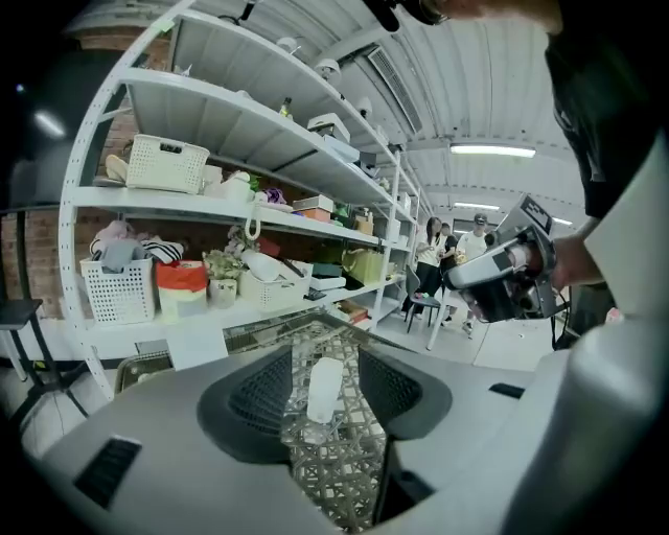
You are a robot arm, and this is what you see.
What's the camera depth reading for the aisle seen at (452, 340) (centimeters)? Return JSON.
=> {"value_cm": 153}
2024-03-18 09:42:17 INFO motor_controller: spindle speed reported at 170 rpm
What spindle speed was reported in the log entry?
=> 170 rpm
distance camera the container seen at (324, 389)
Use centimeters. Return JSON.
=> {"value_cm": 19}
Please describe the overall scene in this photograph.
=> The photograph shows an indoor room with a tall white shelving unit holding baskets, boxes and assorted household items. In the foreground, the dark jaws of a gripper are positioned around a white object on a patterned surface. A person's hand holds a device on the right, and several people are standing in the background.
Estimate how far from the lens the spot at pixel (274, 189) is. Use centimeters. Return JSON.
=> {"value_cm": 63}
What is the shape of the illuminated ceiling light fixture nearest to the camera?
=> Long and rectangular
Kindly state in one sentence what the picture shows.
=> The picture shows a wide-angle view from a gripper in a room with white storage shelves, a hand holding a device, and people standing in the background.
